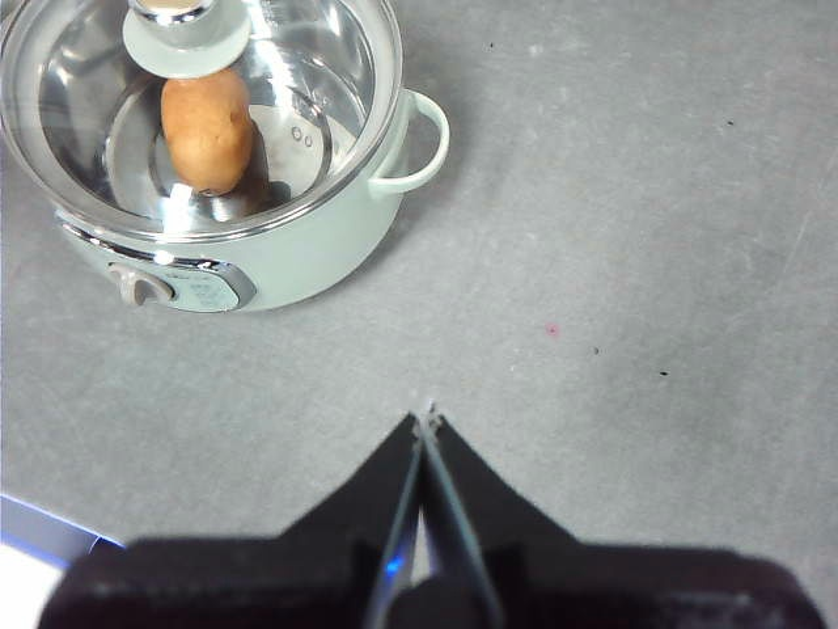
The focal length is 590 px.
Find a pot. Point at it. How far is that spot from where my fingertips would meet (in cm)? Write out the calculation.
Where the fingertips would meet: at (428, 426), depth ≈ 13.4 cm
Pot: at (309, 249), depth ≈ 37.0 cm
Ahead = object depth - fingertip depth = 37.0 - 13.4 = 23.6 cm
Right of the fingertips ≈ -7.5 cm
Down from the fingertips ≈ -6.6 cm
Total distance = √(ahead² + right² + down²) = √(23.6² + (-7.5)² + (-6.6)²) = 25.6 cm
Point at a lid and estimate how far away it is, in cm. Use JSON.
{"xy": [309, 59], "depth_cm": 44.8}
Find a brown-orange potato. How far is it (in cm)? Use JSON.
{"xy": [207, 127], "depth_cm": 38.2}
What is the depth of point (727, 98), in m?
0.540
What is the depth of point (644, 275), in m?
0.482
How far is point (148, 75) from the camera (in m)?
0.424
